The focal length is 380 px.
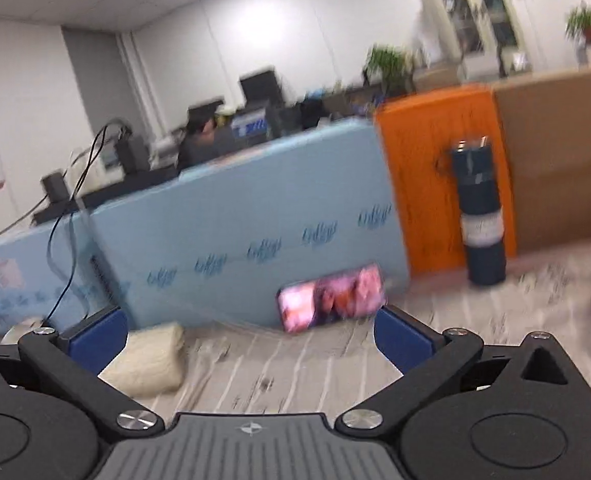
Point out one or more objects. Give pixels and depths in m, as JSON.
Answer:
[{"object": "dark tumbler", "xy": [480, 214], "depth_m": 0.510}, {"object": "lit phone", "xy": [331, 296], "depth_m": 0.599}]

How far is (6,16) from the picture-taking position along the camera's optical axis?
2.087m

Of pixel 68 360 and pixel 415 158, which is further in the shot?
pixel 415 158

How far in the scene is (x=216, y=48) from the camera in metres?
3.867

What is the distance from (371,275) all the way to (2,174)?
2.734m

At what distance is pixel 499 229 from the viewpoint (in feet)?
1.694

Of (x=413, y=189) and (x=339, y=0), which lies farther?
(x=339, y=0)

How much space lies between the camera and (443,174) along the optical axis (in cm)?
58.1

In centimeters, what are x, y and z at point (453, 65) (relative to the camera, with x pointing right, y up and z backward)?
(157.1, 163.3, -320.2)

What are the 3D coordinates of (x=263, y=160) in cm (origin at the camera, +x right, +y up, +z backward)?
(-4.6, 11.5, -54.8)

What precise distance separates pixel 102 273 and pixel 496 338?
67.3cm

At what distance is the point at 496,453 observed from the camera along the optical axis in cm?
4.7

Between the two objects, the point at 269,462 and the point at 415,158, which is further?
the point at 415,158

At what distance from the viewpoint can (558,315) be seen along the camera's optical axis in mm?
392

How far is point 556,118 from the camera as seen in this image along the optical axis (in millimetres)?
485

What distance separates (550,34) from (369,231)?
14.019 ft

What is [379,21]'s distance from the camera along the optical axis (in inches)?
138.28

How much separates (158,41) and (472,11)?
138.88 inches
